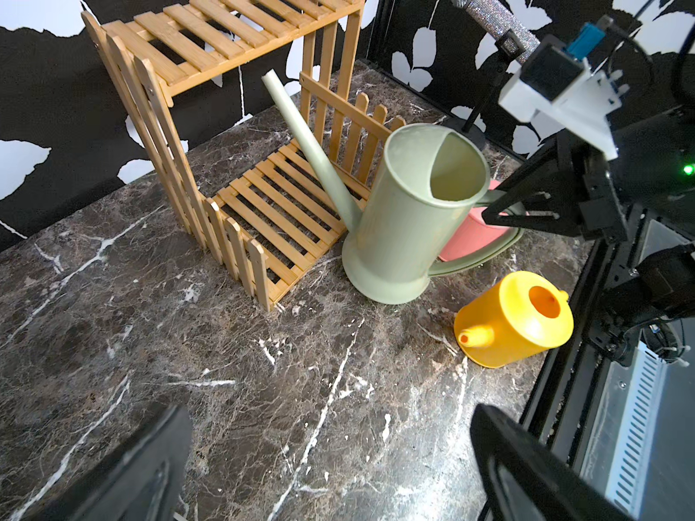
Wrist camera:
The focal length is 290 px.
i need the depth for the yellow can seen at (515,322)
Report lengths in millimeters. 351 mm
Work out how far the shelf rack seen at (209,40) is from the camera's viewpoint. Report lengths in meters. 0.277 m
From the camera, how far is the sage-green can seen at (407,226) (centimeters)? 31.9 cm
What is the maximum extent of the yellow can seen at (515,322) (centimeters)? 15.5 cm
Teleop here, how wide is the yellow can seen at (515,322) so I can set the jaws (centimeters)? 9.7 cm
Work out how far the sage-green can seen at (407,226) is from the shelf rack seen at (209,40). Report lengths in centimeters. 26.0 cm
